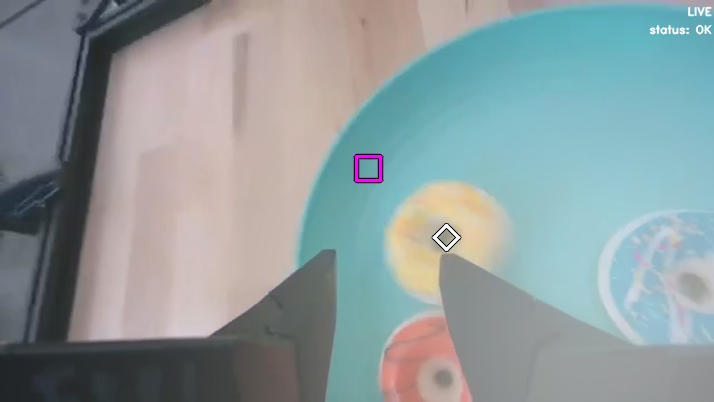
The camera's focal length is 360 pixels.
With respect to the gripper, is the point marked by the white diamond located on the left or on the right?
right
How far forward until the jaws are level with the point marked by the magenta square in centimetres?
7.7 cm
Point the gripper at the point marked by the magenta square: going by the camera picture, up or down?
up
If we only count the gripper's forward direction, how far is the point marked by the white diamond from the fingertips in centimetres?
4.0 cm
